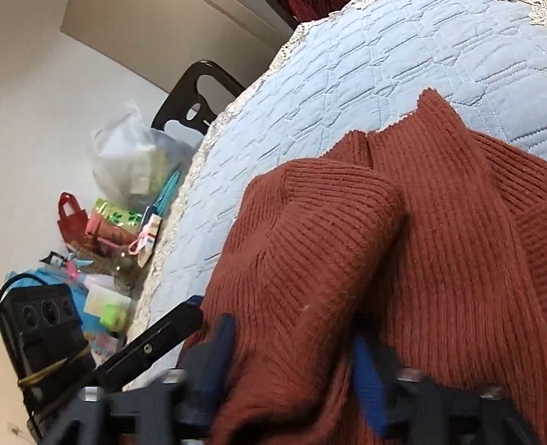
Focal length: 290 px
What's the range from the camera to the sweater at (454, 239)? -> 95 mm
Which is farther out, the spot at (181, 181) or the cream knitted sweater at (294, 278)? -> No cream knitted sweater in this image
